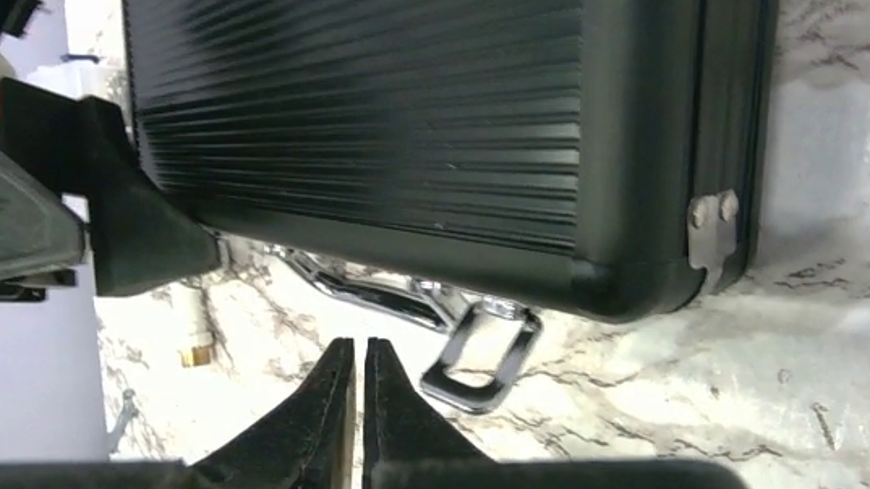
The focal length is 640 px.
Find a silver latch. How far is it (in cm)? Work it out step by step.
Pixel: (713, 212)
Endpoints: (713, 195), (713, 289)
Span in the image = 289 - 195 = 94 px
True span ≈ 2.1 cm
Depth = focal length · true span / span in the image = 640 · 2.1 / 94 = 14.3 cm
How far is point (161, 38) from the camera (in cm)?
28.8
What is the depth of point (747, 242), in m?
0.15
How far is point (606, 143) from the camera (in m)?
0.12
